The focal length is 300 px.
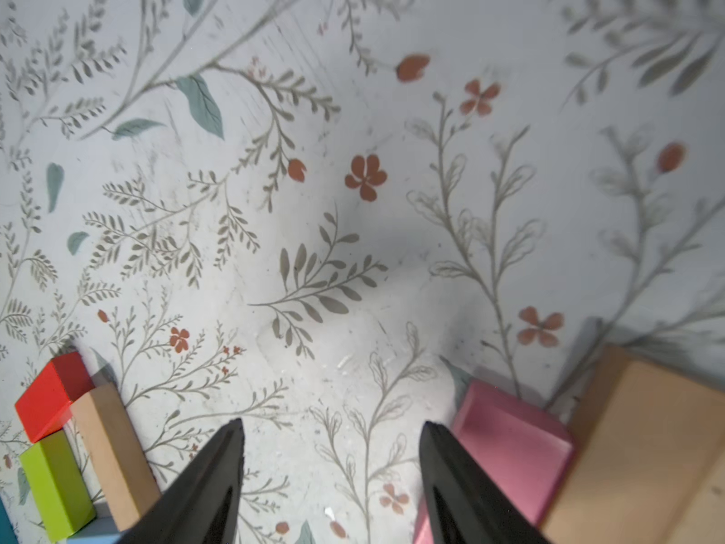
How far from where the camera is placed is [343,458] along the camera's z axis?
136mm

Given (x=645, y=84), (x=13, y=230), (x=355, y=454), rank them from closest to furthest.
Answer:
(x=645, y=84) → (x=355, y=454) → (x=13, y=230)

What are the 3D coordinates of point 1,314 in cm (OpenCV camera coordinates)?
(-27.8, 3.1, 21.0)

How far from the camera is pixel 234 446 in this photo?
85 millimetres

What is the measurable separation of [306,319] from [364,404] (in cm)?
4.2

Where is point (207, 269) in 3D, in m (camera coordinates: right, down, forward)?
(-0.080, -0.001, 0.149)

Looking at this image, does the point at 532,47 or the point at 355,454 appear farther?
the point at 355,454

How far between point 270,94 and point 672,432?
17.2cm

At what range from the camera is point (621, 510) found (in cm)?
9.6

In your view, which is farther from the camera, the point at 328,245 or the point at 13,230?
the point at 13,230

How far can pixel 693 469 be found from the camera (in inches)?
3.54

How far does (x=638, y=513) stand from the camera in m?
0.10

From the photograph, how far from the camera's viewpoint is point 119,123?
6.22 inches

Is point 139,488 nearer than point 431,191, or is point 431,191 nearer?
point 431,191

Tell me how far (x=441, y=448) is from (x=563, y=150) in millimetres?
93

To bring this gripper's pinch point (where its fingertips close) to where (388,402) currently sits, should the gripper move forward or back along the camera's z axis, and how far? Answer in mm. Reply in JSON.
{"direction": "forward", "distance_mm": 32}

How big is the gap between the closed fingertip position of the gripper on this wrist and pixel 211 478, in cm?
3.8

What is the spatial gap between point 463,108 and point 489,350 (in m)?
0.08

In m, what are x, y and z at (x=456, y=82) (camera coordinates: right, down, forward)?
(0.033, -0.062, 0.109)

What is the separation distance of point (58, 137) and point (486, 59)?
9.60 inches

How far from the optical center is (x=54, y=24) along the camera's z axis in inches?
6.54

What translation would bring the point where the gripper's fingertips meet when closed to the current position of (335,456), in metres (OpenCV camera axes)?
(-0.005, 0.028, 0.042)

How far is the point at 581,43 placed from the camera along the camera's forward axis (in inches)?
3.88

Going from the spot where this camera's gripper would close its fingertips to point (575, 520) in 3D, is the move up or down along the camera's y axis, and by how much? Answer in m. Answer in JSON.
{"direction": "down", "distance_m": 0.021}

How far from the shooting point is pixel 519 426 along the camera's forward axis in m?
0.10

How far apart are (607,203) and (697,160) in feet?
0.07

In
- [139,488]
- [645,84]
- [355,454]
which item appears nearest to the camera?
[645,84]
